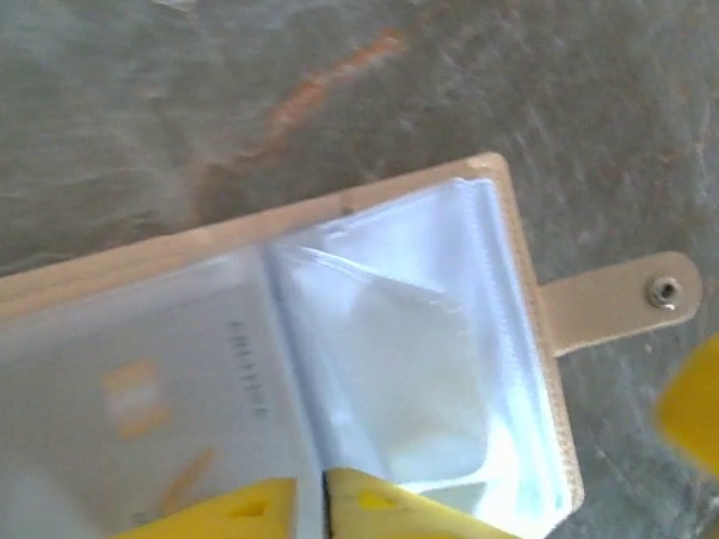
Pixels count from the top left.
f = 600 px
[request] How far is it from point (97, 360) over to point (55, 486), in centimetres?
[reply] 1.9 centimetres
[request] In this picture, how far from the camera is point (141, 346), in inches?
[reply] 3.8 inches
